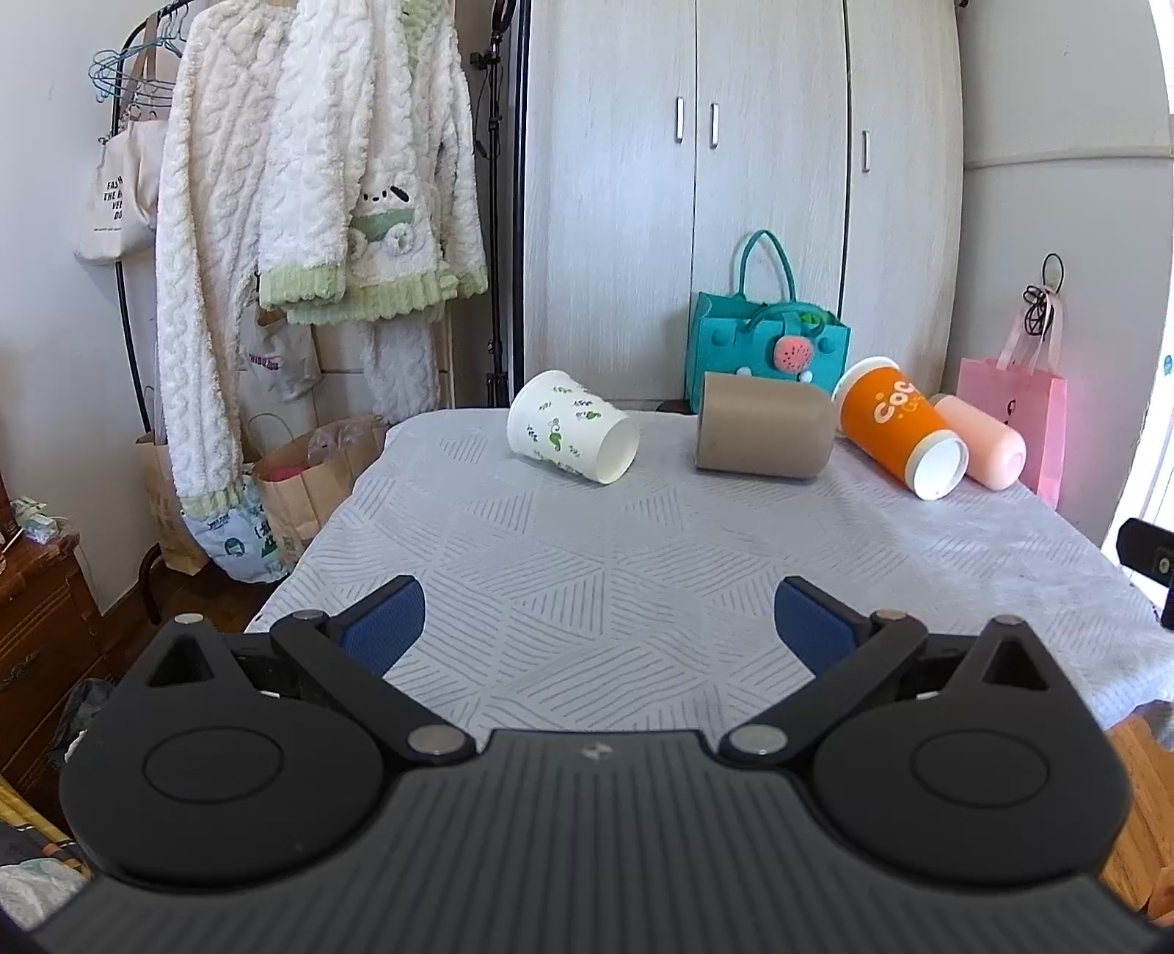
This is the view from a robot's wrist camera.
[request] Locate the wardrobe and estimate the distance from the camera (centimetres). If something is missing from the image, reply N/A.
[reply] (734, 184), 99 centimetres
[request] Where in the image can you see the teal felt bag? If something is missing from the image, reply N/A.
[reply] (767, 345)
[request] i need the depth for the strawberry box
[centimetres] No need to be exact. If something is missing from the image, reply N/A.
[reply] N/A
